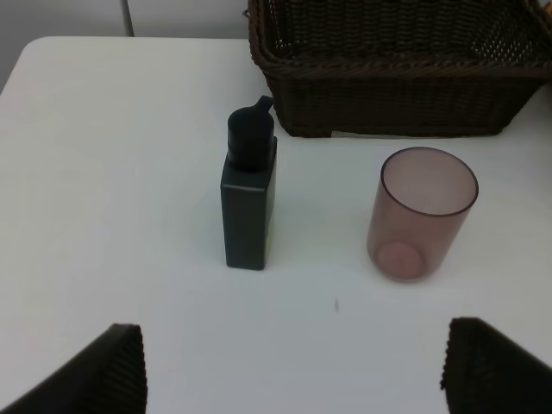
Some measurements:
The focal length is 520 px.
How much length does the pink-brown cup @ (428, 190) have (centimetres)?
about 10.7 centimeters

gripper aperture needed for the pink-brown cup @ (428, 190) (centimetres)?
about 6.4 centimeters

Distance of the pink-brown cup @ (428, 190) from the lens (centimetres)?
about 41.1 centimeters

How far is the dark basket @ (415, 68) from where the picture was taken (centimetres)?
about 46.2 centimeters

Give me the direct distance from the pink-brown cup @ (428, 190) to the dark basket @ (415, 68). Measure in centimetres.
about 11.9 centimeters

